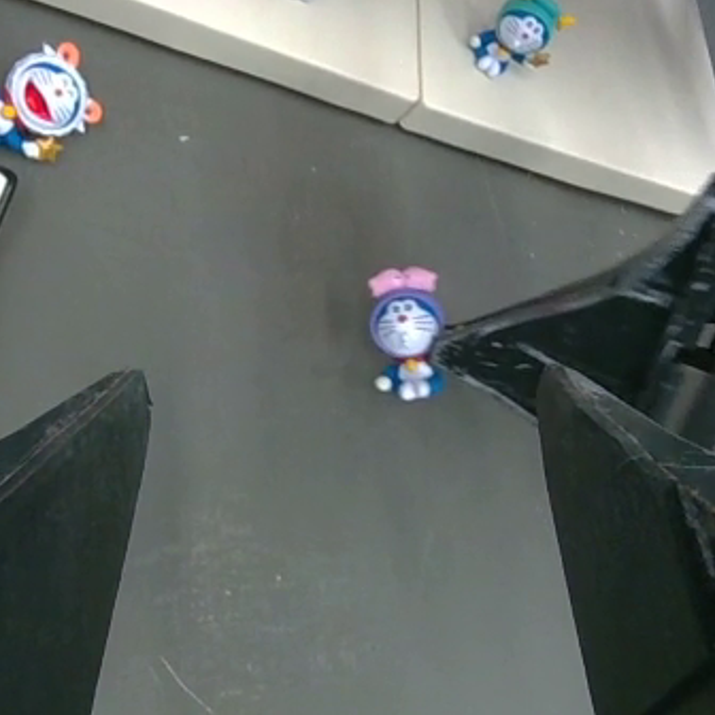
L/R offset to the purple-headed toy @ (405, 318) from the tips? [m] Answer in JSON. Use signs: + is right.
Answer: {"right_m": 0.025}
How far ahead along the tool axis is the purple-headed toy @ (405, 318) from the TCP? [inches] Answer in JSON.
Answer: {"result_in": 4.5}
